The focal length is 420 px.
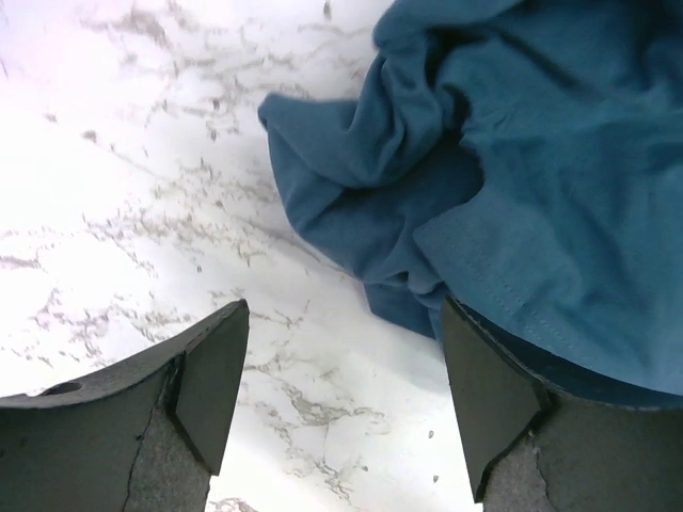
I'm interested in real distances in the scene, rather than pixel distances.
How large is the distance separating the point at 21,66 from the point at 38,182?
0.068m

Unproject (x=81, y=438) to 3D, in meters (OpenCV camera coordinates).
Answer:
(-0.037, 0.025, 0.058)

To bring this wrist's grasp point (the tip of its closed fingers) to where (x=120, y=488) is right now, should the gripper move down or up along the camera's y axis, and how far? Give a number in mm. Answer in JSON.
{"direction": "down", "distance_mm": 20}

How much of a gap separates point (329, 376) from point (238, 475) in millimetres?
71

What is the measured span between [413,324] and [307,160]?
3.86 inches

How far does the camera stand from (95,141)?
0.232 m

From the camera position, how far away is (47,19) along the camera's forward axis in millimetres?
236

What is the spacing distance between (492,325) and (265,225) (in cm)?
14.4

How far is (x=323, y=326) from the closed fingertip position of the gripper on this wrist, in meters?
0.077

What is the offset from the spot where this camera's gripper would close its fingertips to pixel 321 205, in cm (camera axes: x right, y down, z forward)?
(-0.9, -4.1, 2.9)

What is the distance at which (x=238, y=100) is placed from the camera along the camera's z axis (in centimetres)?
23.1

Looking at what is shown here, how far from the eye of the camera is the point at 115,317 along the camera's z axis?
0.742 feet

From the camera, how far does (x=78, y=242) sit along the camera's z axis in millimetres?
229

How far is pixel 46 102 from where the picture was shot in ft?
0.766

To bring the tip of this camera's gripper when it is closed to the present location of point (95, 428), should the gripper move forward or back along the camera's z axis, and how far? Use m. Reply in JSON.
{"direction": "back", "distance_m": 0.089}

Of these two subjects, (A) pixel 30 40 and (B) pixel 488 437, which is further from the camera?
(A) pixel 30 40

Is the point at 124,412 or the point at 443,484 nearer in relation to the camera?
the point at 124,412

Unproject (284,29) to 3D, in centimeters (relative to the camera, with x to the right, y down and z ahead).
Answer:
(-3.5, -12.8, 23.2)

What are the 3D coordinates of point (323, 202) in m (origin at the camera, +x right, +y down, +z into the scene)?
(-0.010, -0.024, 0.177)

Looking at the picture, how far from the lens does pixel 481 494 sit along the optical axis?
107 millimetres

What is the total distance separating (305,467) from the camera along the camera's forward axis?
0.220 meters

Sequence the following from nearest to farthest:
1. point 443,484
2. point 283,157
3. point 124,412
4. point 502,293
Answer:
point 124,412 → point 502,293 → point 283,157 → point 443,484

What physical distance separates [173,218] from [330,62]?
12.2cm

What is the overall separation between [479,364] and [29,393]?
243 mm

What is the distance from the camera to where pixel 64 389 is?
7.6 cm

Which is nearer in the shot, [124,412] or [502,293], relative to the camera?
[124,412]

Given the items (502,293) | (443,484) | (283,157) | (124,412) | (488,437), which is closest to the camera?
(124,412)
